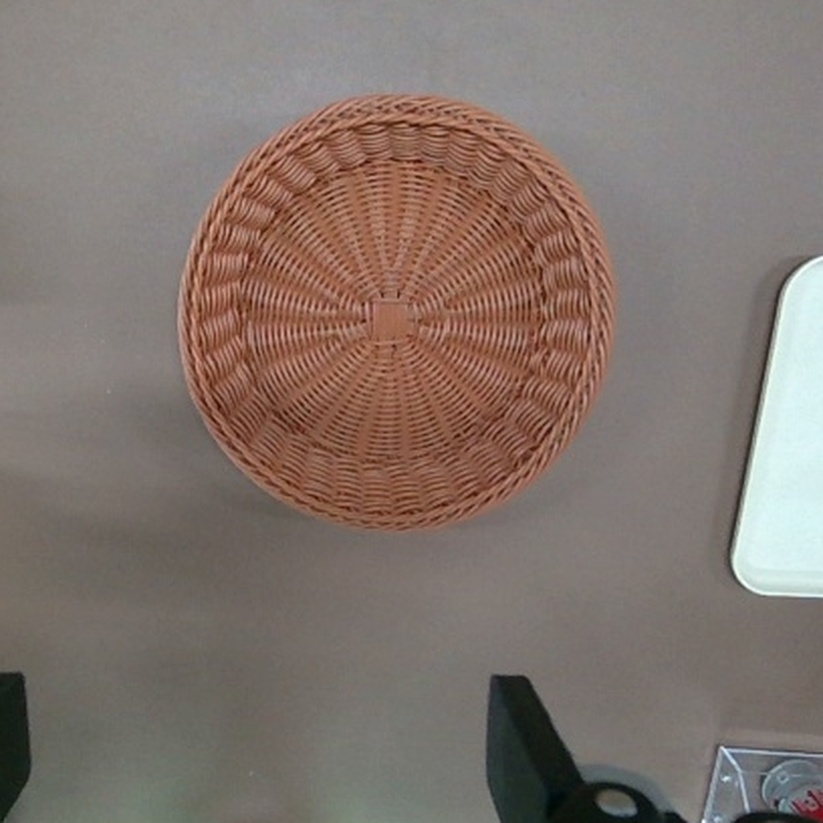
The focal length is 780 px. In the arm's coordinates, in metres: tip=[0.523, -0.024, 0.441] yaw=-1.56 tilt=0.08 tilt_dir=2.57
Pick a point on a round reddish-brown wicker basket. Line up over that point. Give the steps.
Round reddish-brown wicker basket: pixel (394, 315)
Spot straight below the gripper: (326, 374)
Offset right in the picture ≈ 0.049 m
Offset up in the picture ≈ 0.043 m
Picture right, in the arm's axes = (cos(yaw), sin(yaw)) = (cos(-1.56), sin(-1.56)) = (0.011, -1.000)
Picture up, in the arm's axes = (-sin(yaw), cos(yaw)) = (1.000, 0.011)
Move = offset right × picture right + offset up × picture up = 0.049 × (0.011, -1.000) + 0.043 × (1.000, 0.011) = (0.044, -0.049) m
New position = tip + move = (0.523, -0.024) + (0.044, -0.049) = (0.567, -0.073) m
Length of the move = √(0.044² + (-0.049)²) = 0.066 m
Already lined up (within 0.02 m)? 0.066 ≥ 0.02, so no
